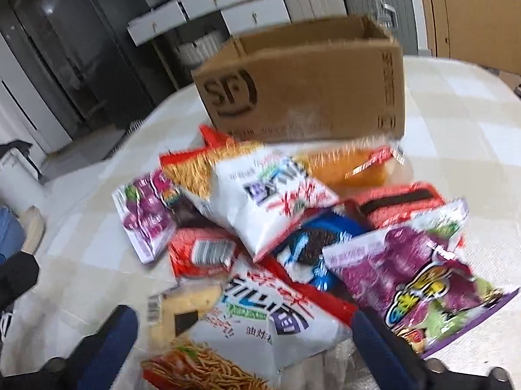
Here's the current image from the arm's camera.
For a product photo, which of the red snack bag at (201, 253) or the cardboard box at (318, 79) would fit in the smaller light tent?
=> the red snack bag
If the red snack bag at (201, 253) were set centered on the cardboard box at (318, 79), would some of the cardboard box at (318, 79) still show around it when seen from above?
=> yes
